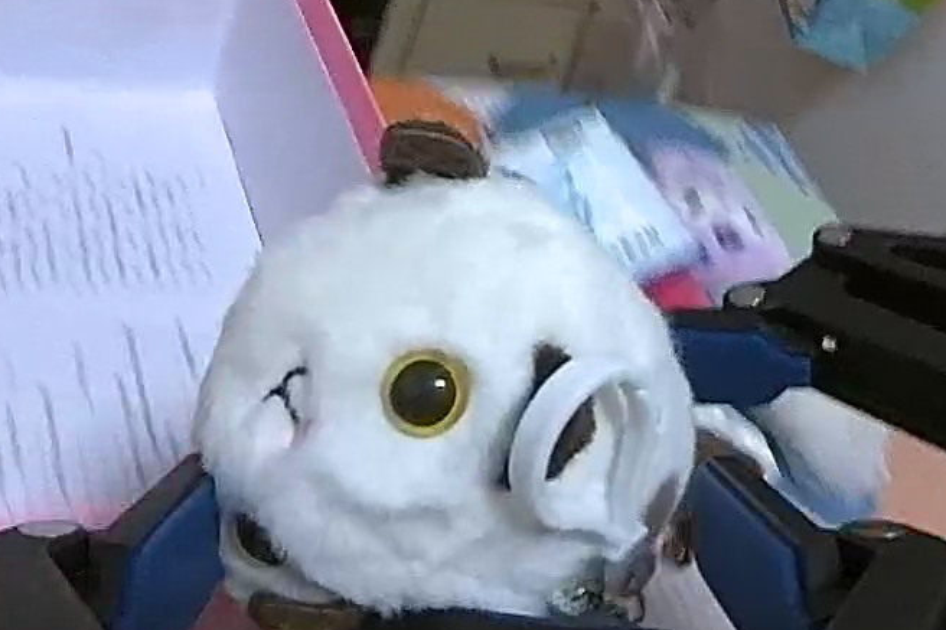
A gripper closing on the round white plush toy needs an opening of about 7 cm.
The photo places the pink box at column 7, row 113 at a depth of 42 cm.
